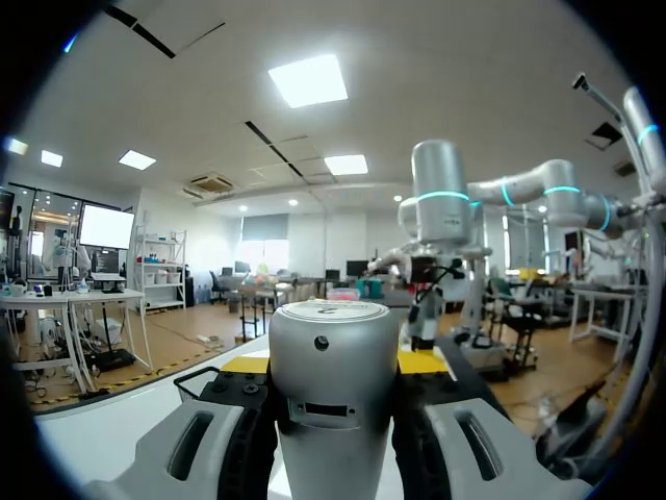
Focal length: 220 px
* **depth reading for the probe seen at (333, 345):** 0.07 metres
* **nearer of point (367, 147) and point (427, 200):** point (427, 200)
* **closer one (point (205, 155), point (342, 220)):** point (205, 155)
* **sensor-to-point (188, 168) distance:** 2.86 metres
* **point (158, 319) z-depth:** 2.82 metres
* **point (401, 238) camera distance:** 5.06 metres
